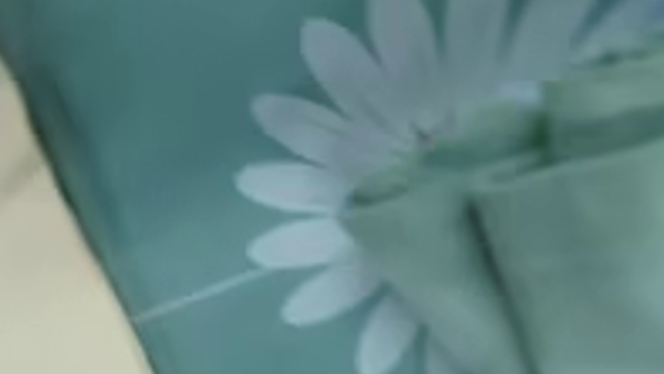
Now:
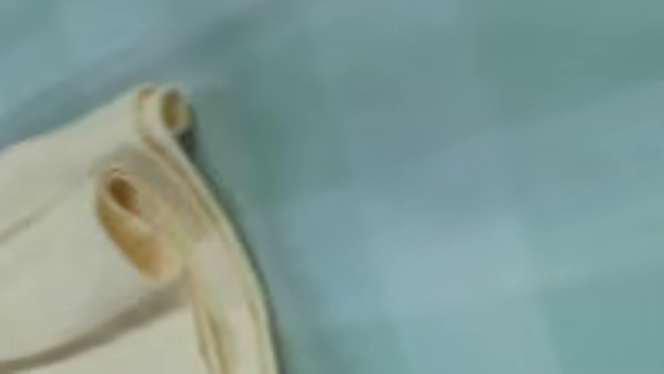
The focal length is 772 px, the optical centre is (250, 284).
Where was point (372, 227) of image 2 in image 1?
out of view
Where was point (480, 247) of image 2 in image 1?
out of view
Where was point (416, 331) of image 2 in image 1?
out of view
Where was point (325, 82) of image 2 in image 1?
out of view
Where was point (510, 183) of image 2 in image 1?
out of view
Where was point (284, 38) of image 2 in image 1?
out of view
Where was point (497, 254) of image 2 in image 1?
out of view
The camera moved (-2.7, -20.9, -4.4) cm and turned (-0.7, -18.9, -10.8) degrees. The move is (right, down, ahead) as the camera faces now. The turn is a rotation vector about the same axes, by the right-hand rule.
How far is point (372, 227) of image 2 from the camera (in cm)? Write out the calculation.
In image 1: out of view, so can't triangulate
Estimated depth ≈ 23.0 cm
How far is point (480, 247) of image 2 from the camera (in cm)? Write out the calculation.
In image 1: out of view, so can't triangulate
Estimated depth ≈ 21.4 cm
